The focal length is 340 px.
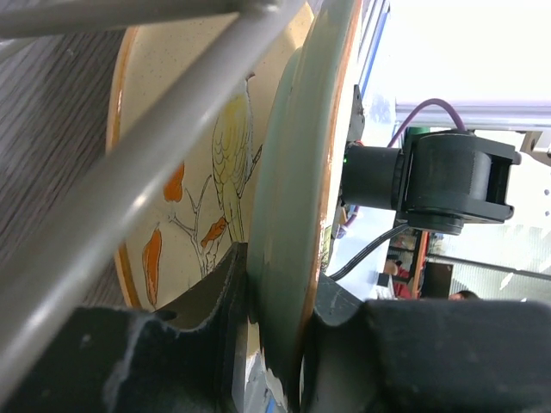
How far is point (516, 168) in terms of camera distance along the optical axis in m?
0.277

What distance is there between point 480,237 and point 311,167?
4.305 meters

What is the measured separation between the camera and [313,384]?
0.065m

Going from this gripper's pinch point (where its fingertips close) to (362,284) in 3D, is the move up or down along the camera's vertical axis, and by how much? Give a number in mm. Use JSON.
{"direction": "down", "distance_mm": 119}

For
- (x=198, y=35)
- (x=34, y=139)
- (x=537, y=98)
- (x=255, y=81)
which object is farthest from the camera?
(x=537, y=98)

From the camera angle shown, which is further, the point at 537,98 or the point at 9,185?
the point at 537,98

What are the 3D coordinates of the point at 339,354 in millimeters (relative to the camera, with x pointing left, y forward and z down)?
(-10, 52, 23)

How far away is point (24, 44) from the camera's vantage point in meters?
0.094

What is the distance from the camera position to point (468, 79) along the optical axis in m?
0.584

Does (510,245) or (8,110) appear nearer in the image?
(8,110)

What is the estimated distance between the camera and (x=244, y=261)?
4.57 inches

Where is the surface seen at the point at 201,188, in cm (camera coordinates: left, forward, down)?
(3.5, 15.9, -0.9)

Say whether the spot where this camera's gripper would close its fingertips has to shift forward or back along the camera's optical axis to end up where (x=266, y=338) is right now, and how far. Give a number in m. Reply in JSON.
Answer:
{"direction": "back", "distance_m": 0.057}

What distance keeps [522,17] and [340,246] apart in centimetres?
40.9

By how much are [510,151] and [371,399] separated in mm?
306

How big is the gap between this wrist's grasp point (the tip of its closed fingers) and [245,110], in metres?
0.080

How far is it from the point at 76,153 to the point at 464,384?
122 mm

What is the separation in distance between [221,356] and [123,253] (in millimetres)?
54

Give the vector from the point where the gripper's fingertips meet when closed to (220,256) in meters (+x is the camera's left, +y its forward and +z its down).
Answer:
(0.026, 0.031, 0.008)

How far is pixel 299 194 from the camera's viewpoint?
0.080 meters

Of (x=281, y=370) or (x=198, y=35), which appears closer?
(x=281, y=370)

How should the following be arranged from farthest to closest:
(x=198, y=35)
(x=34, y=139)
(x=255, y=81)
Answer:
(x=255, y=81) → (x=198, y=35) → (x=34, y=139)

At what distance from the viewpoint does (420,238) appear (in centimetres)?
254.5

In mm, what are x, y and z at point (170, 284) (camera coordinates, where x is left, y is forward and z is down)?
(45, 144, 32)

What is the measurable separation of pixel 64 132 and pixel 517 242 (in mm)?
4478

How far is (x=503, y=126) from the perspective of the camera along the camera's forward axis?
2.015 feet

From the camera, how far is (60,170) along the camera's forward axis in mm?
108
